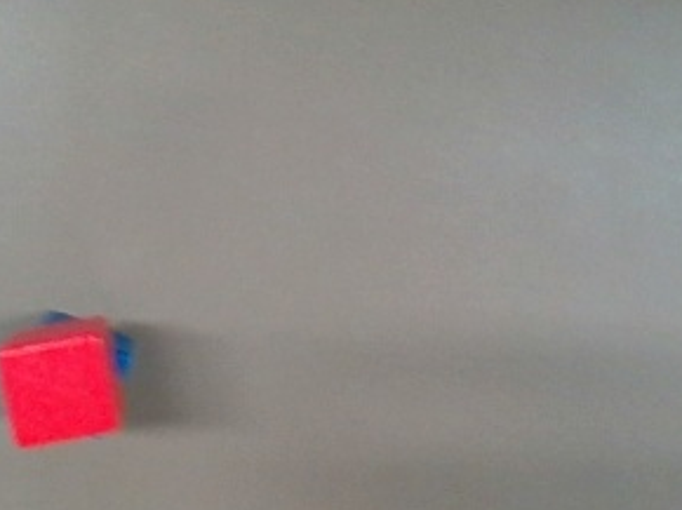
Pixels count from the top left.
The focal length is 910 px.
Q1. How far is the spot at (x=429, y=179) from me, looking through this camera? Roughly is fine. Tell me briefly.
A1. About 53 centimetres from the camera.

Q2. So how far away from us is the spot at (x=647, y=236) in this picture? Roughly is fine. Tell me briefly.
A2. Looks like 56 centimetres.

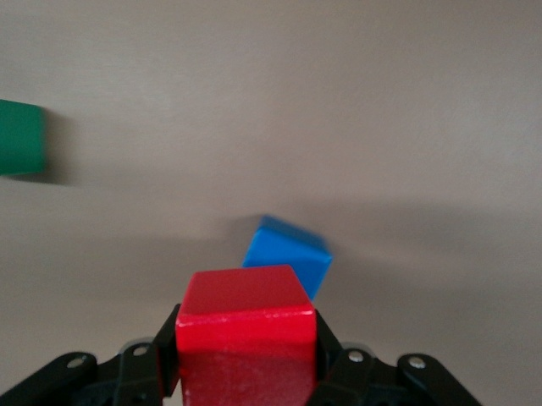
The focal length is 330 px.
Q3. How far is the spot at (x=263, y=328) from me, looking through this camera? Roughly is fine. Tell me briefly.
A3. About 12 centimetres from the camera.

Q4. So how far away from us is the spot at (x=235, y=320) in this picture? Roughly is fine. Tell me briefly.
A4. Looks like 12 centimetres.

